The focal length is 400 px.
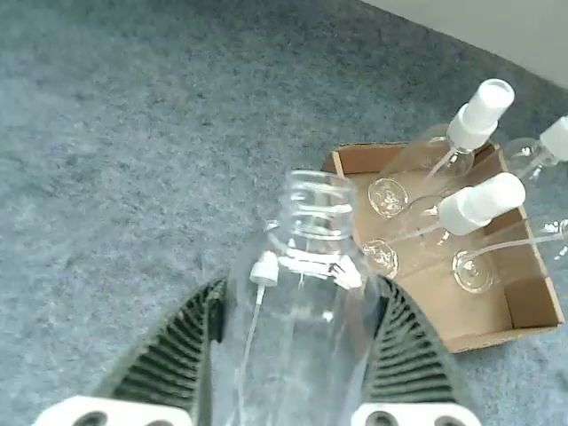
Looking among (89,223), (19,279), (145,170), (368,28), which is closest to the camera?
(19,279)

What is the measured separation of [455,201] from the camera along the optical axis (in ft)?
0.690

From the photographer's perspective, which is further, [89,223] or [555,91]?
[555,91]

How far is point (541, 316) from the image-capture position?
307 mm

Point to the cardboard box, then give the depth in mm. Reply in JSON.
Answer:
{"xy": [524, 305], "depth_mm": 321}

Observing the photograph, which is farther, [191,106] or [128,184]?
[191,106]

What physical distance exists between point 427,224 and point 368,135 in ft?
0.479

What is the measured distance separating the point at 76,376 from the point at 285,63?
0.297m

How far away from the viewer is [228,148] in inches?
12.73

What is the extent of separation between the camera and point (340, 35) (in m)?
0.402

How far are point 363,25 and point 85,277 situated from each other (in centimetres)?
34.9

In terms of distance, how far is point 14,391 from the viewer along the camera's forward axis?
228mm

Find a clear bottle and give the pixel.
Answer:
[311, 209]

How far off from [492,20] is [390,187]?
0.218 meters

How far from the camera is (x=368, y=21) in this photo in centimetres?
41.9

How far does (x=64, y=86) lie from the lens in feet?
1.013

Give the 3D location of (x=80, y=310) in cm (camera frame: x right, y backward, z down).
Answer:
(-13.4, -25.3, 6.1)

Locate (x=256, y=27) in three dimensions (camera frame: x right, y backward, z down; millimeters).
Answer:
(-35, -380, -175)

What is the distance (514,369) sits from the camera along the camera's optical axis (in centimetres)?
31.7
